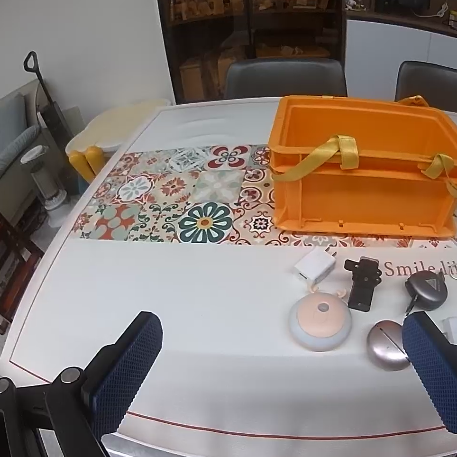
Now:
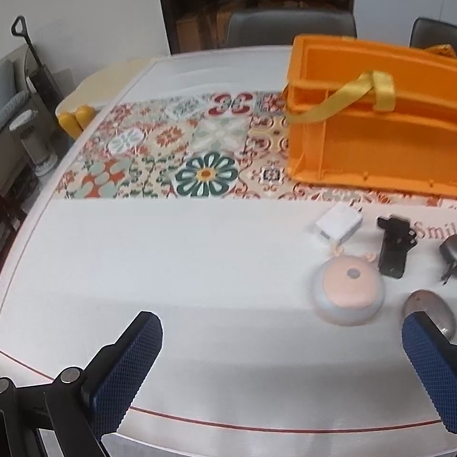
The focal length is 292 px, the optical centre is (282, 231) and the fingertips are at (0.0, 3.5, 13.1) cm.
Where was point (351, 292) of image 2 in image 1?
[320, 323]
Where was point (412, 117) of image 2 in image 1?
[376, 172]
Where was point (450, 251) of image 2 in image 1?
[413, 287]
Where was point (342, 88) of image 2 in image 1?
[314, 151]
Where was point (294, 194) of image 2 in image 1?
[279, 241]
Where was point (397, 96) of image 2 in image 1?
[360, 155]
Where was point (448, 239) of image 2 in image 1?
[413, 276]
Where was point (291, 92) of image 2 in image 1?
[272, 155]
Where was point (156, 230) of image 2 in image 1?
[161, 270]
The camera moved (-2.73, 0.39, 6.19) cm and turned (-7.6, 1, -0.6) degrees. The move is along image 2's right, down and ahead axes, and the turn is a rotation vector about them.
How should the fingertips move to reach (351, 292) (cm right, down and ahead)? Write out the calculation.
Same point in image 1: (320, 323)
Lens distortion: small
With the camera's turn undone = (320, 323) rotated by (7.6, -1, 0.6) degrees = (313, 282)
Disparity in x = 313 - 351 = -38 px
Pixels from centre = 313 - 282 = 31 px
Depth = (focal length * move right - pixels from centre * move ahead) / disparity = (292 * (-2.73) - 31 * 6.19) / (-38) = (-797.16 - 191.89) / (-38) = -989.05 / (-38) = 26.0 cm
Right of the camera ~ 6.4 cm
Down from the camera ~ 5.6 cm
Offset = (right, down, depth) - fingertips = (6.4, 5.6, 26.0) - (0.0, 3.5, 13.1) = (6.4, 2.1, 12.9) cm
Would the fingertips close on that exact spot? no
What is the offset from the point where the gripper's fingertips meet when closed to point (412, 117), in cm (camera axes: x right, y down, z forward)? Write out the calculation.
Same point in image 1: (376, 172)
Lens distortion: too large to triangulate
Depth ~ 27.6 cm
Right of the camera ~ 14.1 cm
Down from the camera ~ -12.4 cm
Offset = (right, down, depth) - fingertips = (14.1, -12.4, 27.6) - (0.0, 3.5, 13.1) = (14.1, -15.9, 14.5) cm
Would the fingertips close on that exact spot? no
